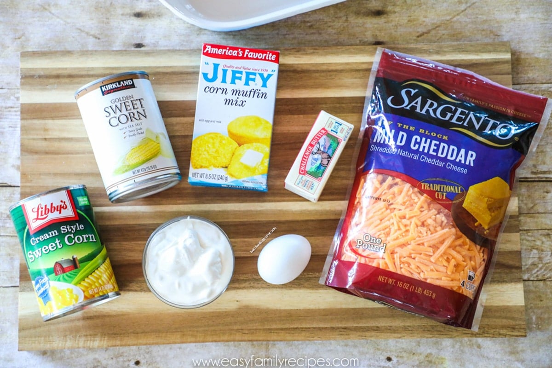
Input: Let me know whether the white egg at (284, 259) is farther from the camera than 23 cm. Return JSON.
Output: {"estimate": true}
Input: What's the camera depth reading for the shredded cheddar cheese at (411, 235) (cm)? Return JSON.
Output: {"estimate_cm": 54.0}
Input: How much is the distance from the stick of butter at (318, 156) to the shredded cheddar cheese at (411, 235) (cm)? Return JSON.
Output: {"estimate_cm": 12.1}
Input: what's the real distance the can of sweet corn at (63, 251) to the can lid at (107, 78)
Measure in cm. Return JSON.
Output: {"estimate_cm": 16.6}
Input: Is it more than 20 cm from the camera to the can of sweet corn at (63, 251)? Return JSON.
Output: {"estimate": true}
